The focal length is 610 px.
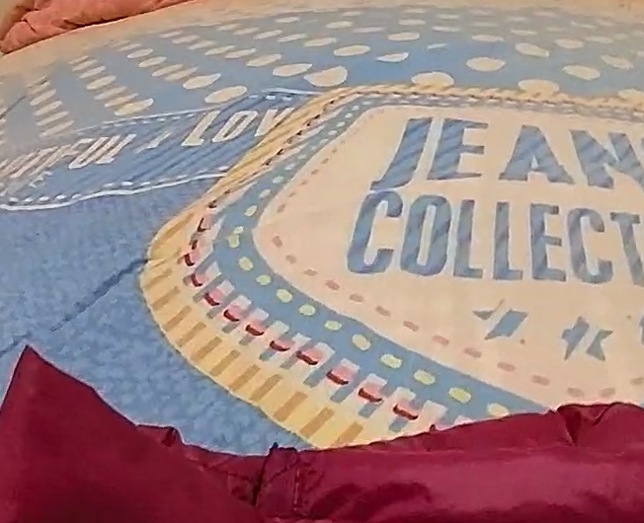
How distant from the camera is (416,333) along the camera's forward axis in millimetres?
183

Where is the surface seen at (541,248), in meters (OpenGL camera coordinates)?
(0.081, 0.007, -0.217)

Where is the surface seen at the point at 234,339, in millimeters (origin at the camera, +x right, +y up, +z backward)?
(-28, -24, -191)

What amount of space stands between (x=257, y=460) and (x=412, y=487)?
0.130ft

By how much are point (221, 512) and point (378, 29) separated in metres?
0.531

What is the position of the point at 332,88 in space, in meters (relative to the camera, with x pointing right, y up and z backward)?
(0.002, 0.117, -0.398)

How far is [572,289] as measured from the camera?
0.195 meters

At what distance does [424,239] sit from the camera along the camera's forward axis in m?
0.227

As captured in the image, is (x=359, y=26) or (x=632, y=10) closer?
(x=359, y=26)

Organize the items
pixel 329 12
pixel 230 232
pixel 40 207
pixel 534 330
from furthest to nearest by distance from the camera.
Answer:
pixel 329 12 → pixel 40 207 → pixel 230 232 → pixel 534 330

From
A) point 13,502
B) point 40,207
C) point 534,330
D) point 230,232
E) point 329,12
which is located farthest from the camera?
point 329,12

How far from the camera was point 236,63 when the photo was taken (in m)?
0.498

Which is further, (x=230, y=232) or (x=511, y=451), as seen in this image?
(x=230, y=232)

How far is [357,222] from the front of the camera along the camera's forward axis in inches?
9.53

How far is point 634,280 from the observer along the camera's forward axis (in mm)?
196

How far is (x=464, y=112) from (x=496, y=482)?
271 mm

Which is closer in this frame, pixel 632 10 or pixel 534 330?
pixel 534 330

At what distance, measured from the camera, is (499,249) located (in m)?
0.218

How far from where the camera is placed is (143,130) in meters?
0.381

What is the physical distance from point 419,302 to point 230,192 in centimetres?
12.0

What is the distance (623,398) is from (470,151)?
17.1cm

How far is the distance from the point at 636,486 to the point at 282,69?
1.373ft

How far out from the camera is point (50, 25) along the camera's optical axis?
3.320 feet
